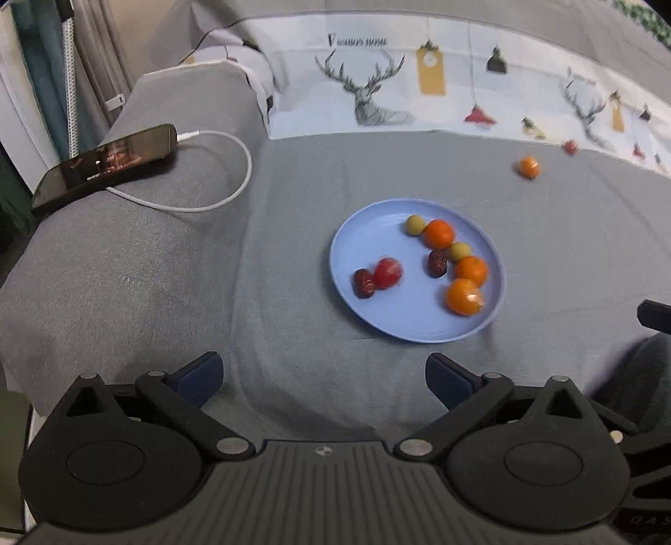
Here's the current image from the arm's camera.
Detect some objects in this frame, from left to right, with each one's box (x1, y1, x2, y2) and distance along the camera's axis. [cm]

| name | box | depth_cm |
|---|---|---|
| black smartphone | [32, 124, 177, 216] | 22.8 |
| blue plate | [330, 199, 505, 343] | 31.6 |
| brown dried date | [353, 269, 377, 298] | 31.9 |
| red grape | [374, 257, 403, 289] | 32.0 |
| small orange fruit | [423, 219, 455, 250] | 35.0 |
| brown dried date | [427, 249, 447, 278] | 33.4 |
| small orange fruit | [445, 278, 485, 316] | 29.6 |
| small orange fruit | [455, 256, 488, 287] | 31.5 |
| small orange fruit | [518, 156, 541, 179] | 43.4 |

